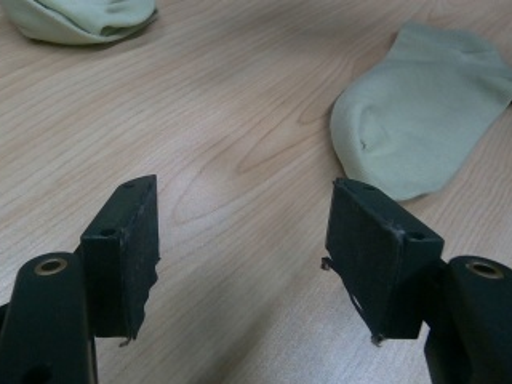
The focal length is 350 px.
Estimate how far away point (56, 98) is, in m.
0.17
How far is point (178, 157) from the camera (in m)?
0.16
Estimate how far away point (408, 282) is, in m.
0.07
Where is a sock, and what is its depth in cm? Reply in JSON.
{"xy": [418, 108], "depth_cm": 19.5}
